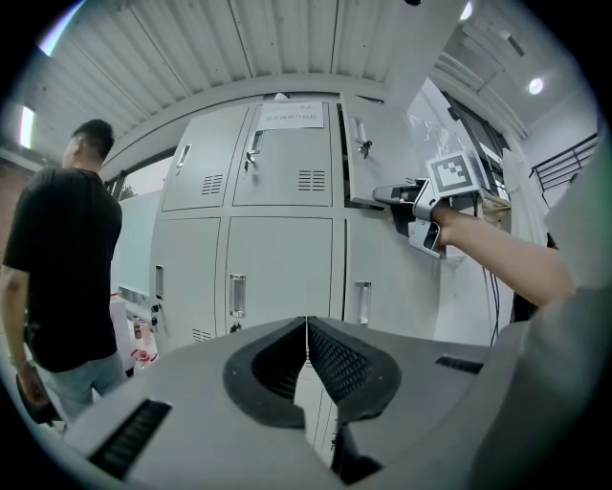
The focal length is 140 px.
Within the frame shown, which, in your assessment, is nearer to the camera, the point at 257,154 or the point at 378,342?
the point at 378,342

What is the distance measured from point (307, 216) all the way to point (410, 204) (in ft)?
0.728

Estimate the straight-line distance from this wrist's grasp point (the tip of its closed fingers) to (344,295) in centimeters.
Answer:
23.9

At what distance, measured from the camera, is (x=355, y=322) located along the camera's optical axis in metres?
0.312

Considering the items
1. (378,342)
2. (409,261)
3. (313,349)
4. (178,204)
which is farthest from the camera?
(178,204)

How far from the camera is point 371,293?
0.320 meters

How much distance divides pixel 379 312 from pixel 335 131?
53.0cm

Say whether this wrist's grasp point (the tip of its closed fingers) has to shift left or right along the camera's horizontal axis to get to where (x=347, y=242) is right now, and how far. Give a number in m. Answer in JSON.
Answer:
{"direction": "right", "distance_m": 0.092}

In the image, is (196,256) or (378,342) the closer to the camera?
(378,342)

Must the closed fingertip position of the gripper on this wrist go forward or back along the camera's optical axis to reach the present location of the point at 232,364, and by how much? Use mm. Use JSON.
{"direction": "back", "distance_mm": 61}

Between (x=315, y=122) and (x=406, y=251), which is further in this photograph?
(x=315, y=122)

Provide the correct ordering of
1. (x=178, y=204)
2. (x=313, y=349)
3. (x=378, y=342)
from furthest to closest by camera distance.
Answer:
(x=178, y=204), (x=313, y=349), (x=378, y=342)

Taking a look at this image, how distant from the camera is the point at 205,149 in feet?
1.264

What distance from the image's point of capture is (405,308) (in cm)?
31.1

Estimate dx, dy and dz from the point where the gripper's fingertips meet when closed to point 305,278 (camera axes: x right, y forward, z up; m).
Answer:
(-0.008, 0.220, -0.021)

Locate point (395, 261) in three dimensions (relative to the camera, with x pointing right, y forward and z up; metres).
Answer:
(0.225, 0.327, -0.040)

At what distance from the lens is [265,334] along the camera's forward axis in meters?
0.080

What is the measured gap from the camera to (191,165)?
1.247 ft

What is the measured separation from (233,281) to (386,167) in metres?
0.496

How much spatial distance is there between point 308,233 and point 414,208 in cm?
22.4

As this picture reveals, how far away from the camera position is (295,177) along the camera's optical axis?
360 millimetres

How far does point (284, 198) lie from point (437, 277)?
18.58 inches

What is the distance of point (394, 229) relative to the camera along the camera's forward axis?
33.7cm

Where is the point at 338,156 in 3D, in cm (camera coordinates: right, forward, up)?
(9.5, 36.5, 25.3)

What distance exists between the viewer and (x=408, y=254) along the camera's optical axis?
32.8 cm

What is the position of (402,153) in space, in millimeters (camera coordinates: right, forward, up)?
(292, 346, 280)

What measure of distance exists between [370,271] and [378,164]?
0.277m
